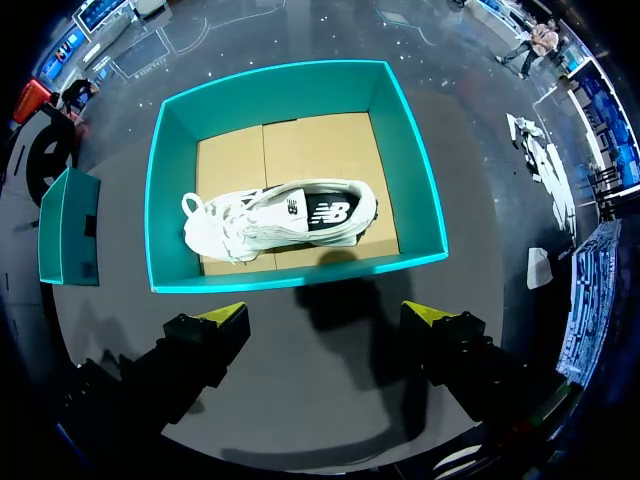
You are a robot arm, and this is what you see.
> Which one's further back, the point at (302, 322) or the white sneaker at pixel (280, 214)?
The point at (302, 322) is further.
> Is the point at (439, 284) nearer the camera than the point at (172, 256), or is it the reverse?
Should be the point at (172, 256).
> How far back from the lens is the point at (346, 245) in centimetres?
Depth: 32.9 centimeters.
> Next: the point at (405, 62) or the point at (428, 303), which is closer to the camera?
That's the point at (428, 303).
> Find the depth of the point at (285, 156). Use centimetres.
The depth is 36.0 centimeters.
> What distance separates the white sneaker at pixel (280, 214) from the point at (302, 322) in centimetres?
roughly 19.3 centimeters
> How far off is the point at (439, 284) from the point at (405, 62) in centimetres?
My estimate is 57.2 centimeters.
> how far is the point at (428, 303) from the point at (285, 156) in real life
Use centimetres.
Around 37.6 centimeters, point to point.
